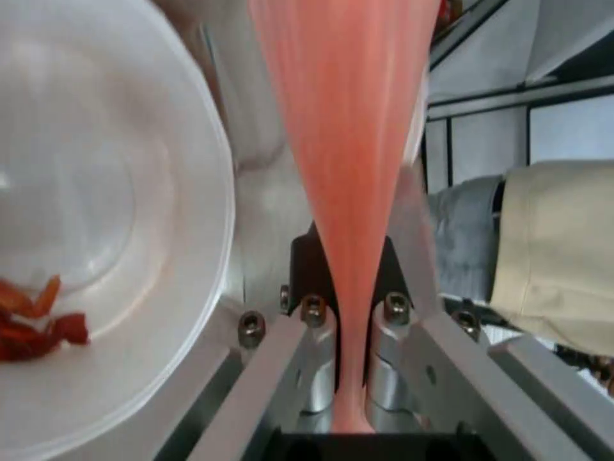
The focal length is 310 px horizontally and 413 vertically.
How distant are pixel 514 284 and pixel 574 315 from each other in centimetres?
10.6

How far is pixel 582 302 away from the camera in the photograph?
58.4 centimetres

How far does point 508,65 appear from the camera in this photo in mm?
2015

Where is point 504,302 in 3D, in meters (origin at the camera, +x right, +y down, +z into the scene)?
(0.434, 0.119, 0.678)

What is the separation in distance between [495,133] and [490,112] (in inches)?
4.48

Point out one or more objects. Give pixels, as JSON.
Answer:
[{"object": "white round bowl", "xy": [96, 224]}]

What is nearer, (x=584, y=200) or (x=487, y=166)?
(x=584, y=200)

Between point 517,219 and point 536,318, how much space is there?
0.162 metres

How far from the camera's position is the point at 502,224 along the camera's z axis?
69.3 cm

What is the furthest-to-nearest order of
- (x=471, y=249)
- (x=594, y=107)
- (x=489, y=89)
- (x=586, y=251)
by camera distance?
(x=489, y=89)
(x=594, y=107)
(x=471, y=249)
(x=586, y=251)

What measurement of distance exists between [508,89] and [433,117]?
477 millimetres

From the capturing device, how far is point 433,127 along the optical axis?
2.310 m

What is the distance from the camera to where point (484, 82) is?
6.975 ft

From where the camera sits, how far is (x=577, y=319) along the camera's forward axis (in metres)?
0.601

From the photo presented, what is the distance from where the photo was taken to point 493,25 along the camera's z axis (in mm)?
2016

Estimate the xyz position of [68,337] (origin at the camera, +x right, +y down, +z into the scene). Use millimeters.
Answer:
(-186, 62, 238)

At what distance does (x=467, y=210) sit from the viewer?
787mm

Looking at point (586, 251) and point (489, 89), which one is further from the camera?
point (489, 89)
